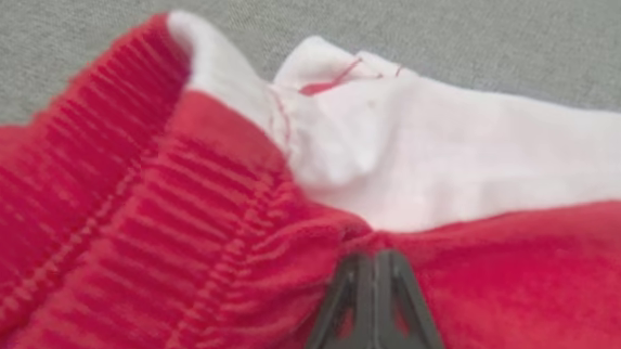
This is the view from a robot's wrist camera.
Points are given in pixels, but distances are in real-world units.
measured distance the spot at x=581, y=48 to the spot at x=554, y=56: 0.4 inches
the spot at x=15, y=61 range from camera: 6.3 inches
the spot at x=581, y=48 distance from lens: 6.3 inches
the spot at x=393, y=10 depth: 6.9 inches
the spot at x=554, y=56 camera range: 6.2 inches
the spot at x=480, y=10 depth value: 6.8 inches
